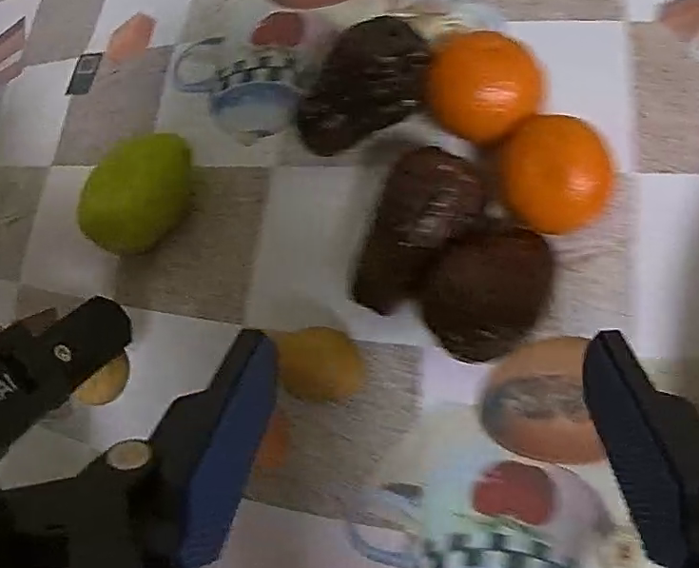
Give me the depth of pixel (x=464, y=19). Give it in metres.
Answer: Approximately 0.203 metres.
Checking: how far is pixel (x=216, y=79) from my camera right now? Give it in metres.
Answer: Somewhere near 0.237 metres.
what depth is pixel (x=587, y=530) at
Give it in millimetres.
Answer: The depth is 156 millimetres.
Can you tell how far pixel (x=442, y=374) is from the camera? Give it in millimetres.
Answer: 181 millimetres or so.
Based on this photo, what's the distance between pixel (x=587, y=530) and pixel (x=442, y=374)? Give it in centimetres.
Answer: About 6.8 centimetres apart.
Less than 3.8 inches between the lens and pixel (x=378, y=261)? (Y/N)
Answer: N
